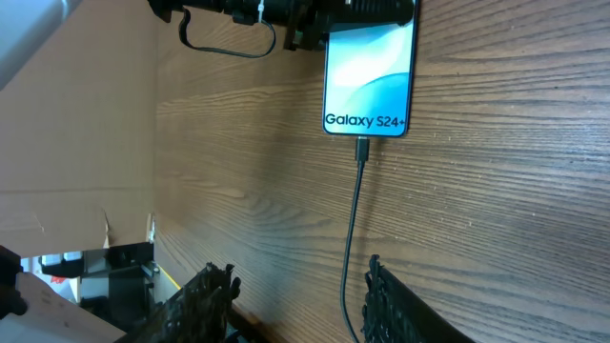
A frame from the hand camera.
How much should the end effector move right or left, up or down, and forward or back to get to the phone? 59mm right, then 52mm up, then 229mm forward.
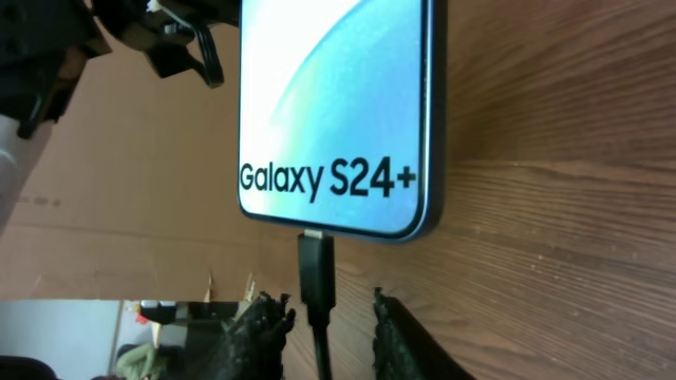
How much should the end effector move right or left, up or down, and forward or back to get to the phone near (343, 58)? 2mm right, then 65mm up, then 17mm forward.
